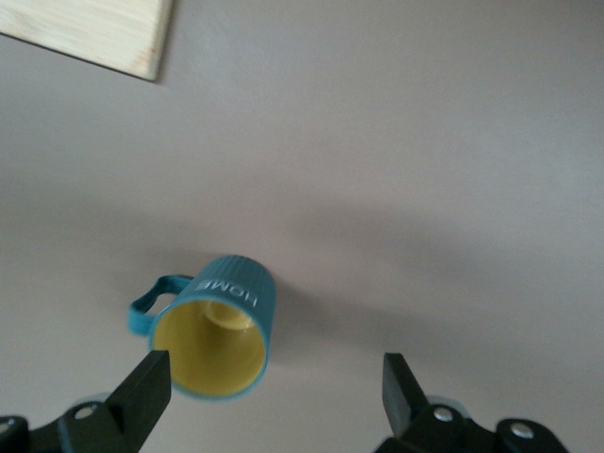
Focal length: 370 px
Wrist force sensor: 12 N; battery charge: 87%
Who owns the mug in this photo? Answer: The photo can't tell us who owns the mug.
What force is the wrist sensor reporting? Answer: The wrist sensor is reporting a force of 12 N.
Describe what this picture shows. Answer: A blue-teal mug with a yellow inside lies on a plain pale surface, with two black gripper fingers at the bottom and the corner of a light wooden board at the top left.
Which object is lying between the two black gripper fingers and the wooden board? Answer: A mug is lying on the pale surface between them.
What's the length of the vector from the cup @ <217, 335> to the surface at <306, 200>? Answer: 0.146m
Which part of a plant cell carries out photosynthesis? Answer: The chloroplast
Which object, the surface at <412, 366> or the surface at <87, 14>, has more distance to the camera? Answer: the surface at <412, 366>
